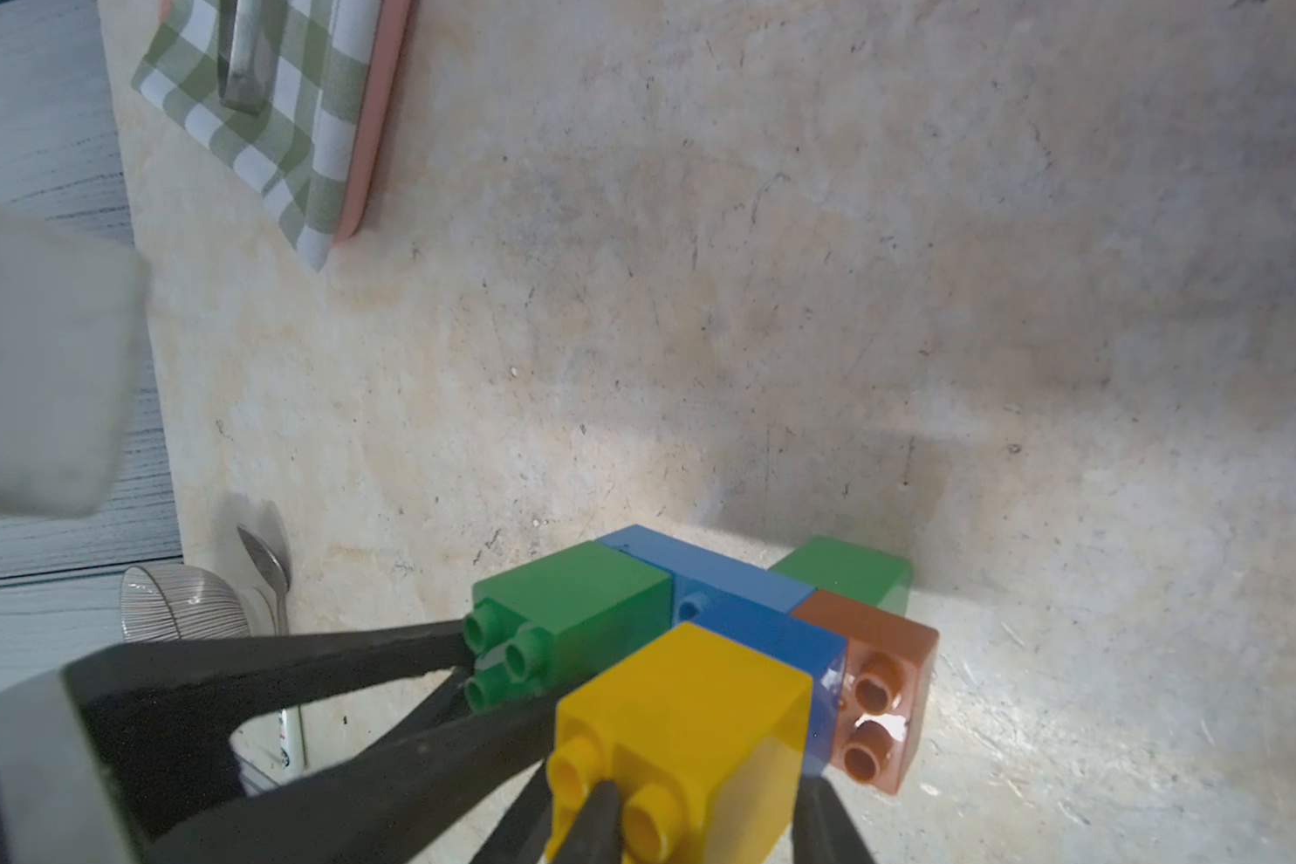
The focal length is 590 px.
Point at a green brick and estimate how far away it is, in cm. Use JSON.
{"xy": [563, 613], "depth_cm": 12.2}
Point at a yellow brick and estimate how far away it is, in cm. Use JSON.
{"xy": [690, 723], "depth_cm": 9.1}
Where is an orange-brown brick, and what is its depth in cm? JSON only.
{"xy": [888, 643], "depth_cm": 12.1}
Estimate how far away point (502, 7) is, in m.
0.236
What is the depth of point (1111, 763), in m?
0.161
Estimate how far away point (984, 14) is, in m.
0.152
